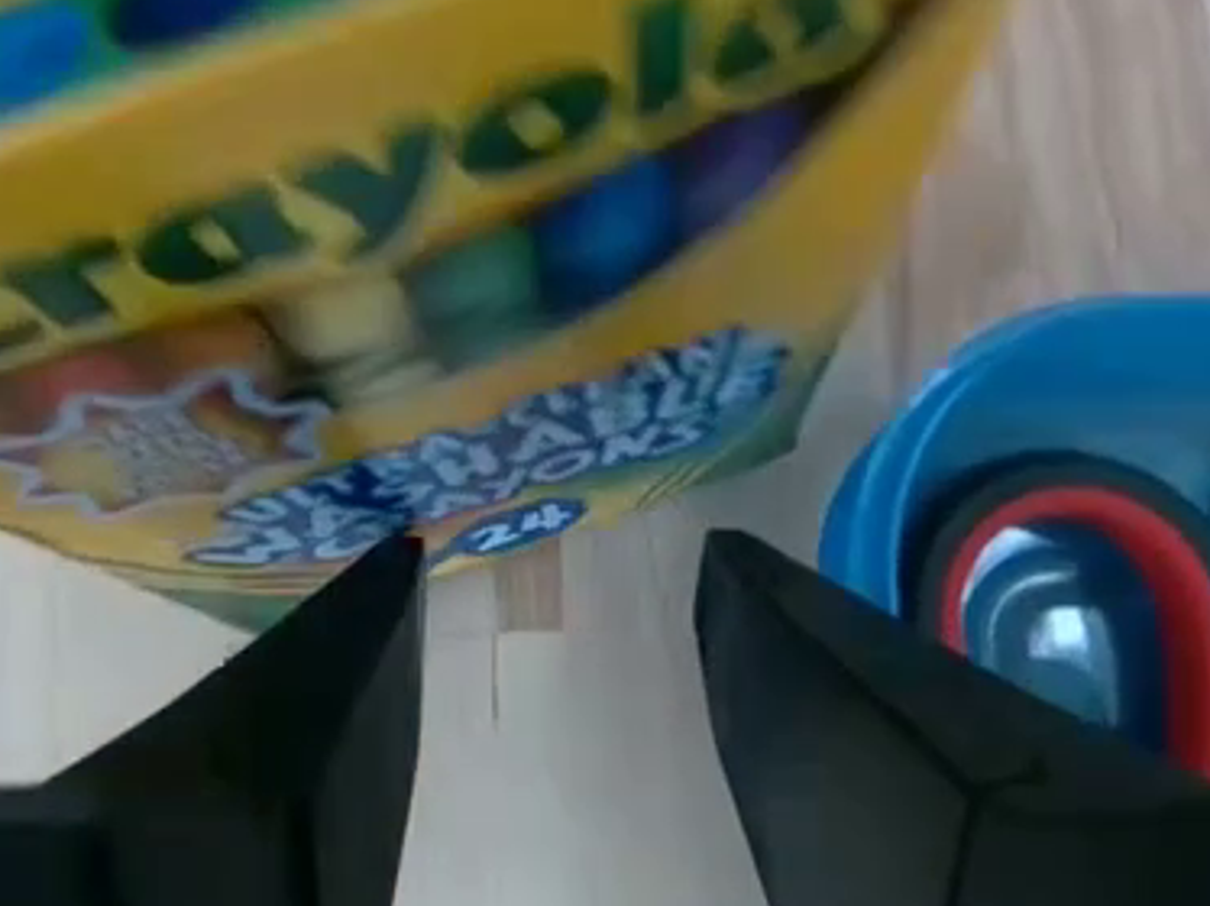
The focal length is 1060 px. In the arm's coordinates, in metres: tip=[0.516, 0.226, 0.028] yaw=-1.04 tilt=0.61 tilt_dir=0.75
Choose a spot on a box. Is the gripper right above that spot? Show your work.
Box: at (299, 173)
Where the gripper would land: (575, 597)
Gap right in the picture ≈ -0.008 m
Gap up in the picture ≈ 0.014 m
Picture right, in the arm's axes = (cos(yaw), sin(yaw)) = (cos(-1.04), sin(-1.04)) = (0.506, -0.862)
Picture up, in the arm's axes = (-sin(yaw), cos(yaw)) = (0.862, 0.506)
Move = gap right × picture right + gap up × picture up = -0.008 × (0.506, -0.862) + 0.014 × (0.862, 0.506) = (0.008, 0.014) m
Goal = tip + move = (0.516, 0.226) + (0.008, 0.014) = (0.524, 0.240) m
Length of the move = √(0.008² + 0.014²) = 0.016 m
Lined up (within 0.02 m)? 0.016 < 0.02, so yes
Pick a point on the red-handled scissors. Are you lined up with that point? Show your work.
Red-handled scissors: at (1088, 606)
Where the gripper would land: (575, 597)
Gap right in the picture ≈ 0.062 m
Gap up in the picture ≈ -0.001 m
Picture right, in the arm's axes = (cos(yaw), sin(yaw)) = (cos(-1.04), sin(-1.04)) = (0.506, -0.862)
Picture up, in the arm's axes = (-sin(yaw), cos(yaw)) = (0.862, 0.506)
Move = gap right × picture right + gap up × picture up = 0.062 × (0.506, -0.862) + (-0.001) × (0.862, 0.506) = (0.031, -0.054) m
Goal = tip + move = (0.516, 0.226) + (0.031, -0.054) = (0.547, 0.172) m
Length of the move = √(0.031² + (-0.054)²) = 0.062 m
Lined up (within 0.02 m)? 0.062 ≥ 0.02, so no
